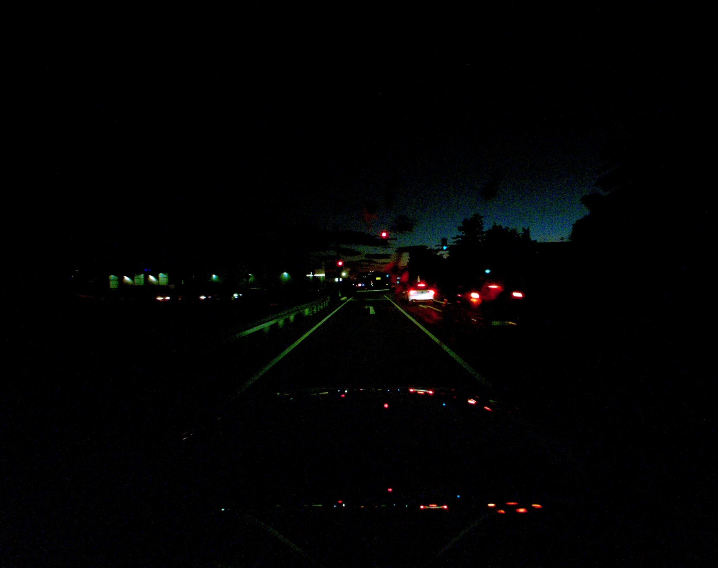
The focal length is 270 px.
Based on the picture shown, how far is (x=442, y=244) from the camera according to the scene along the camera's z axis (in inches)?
1201

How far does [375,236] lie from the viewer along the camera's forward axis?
2728 cm

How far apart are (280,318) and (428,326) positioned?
4809 millimetres

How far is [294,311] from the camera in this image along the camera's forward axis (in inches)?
370

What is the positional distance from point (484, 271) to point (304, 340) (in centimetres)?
4111

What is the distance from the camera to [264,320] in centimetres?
678

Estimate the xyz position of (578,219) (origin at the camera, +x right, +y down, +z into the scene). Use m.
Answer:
(40.81, -11.81, 51.05)

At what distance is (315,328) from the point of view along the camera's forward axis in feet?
29.5

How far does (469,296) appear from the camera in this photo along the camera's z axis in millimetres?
7816

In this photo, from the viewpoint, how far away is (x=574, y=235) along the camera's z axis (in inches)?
2044

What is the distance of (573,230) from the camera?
5218 centimetres

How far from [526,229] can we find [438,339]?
32911 mm

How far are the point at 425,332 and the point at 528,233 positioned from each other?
32190 millimetres

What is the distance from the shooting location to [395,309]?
14739 mm

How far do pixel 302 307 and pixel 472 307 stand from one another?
639 centimetres

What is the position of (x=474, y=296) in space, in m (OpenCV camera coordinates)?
(3.11, 0.39, 7.60)

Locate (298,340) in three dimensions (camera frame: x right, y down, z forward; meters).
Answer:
(-1.74, 1.53, 7.17)
